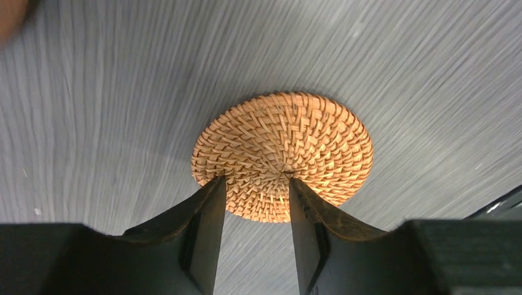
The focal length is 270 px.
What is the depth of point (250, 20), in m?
0.102
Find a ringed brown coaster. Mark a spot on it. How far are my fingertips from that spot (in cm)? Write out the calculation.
Where the fingertips would meet: pixel (256, 181), depth ≈ 14.9 cm
Ringed brown coaster: pixel (289, 135), depth ≈ 13.3 cm
Ahead = object depth - fingertip depth = 13.3 - 14.9 = -1.6 cm
Right of the fingertips ≈ 1.6 cm
Down from the fingertips ≈ -2.5 cm
Distance = sqrt(ahead^2 + right^2 + down^2) = sqrt((-1.6)^2 + 1.6^2 + (-2.5)^2) = 3.4 cm
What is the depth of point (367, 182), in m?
0.170
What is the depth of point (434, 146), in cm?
15.3
